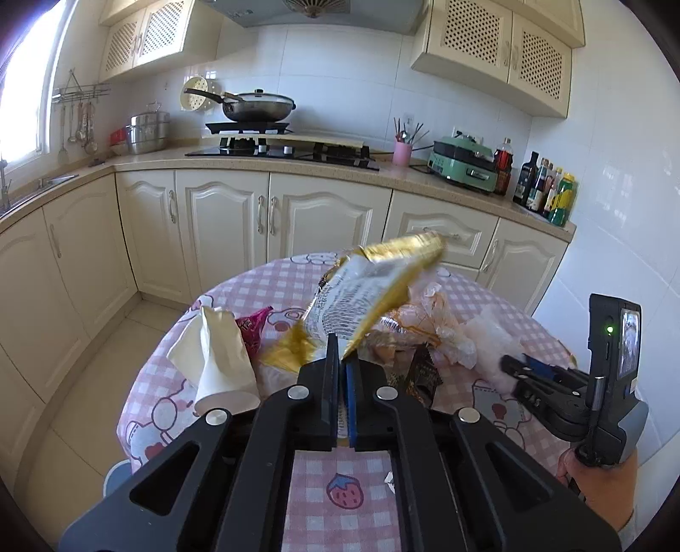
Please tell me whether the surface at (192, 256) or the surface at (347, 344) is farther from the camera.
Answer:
The surface at (192, 256).
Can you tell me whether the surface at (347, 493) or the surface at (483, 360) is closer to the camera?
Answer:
The surface at (347, 493).
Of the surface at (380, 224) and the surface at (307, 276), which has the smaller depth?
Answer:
The surface at (307, 276).
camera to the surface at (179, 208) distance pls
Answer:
~87.7 cm.
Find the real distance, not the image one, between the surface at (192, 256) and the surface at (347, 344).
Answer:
~109.0 cm.
